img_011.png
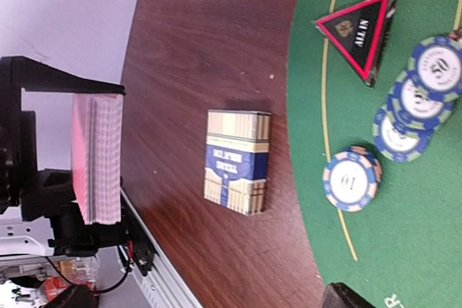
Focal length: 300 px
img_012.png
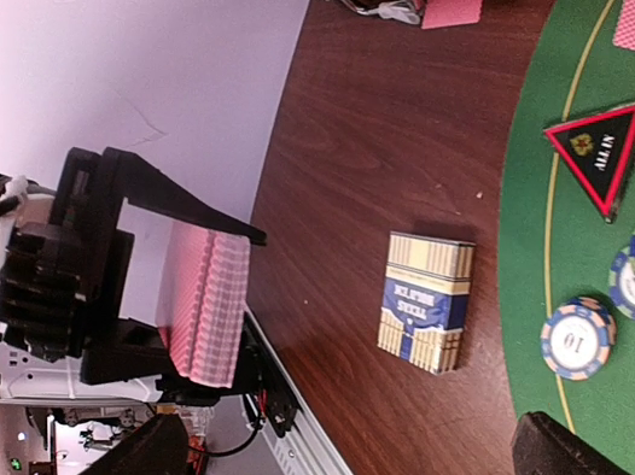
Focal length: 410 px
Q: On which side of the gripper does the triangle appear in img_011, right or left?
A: Right
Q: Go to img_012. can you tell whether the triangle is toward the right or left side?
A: Right
